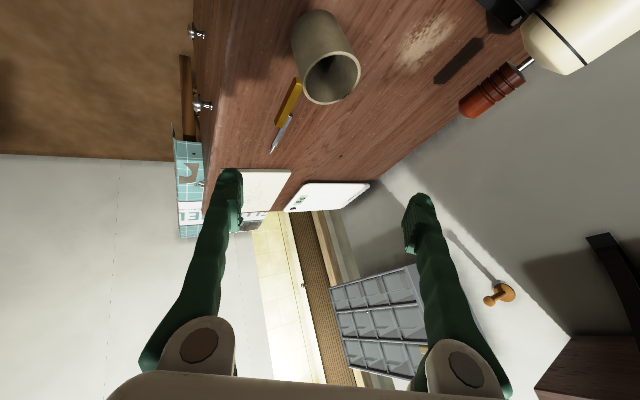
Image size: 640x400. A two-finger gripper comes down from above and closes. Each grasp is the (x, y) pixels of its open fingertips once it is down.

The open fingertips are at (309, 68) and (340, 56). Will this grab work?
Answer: No

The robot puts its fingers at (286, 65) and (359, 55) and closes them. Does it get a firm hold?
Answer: Yes

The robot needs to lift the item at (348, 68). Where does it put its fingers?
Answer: [[290, 78], [360, 40]]

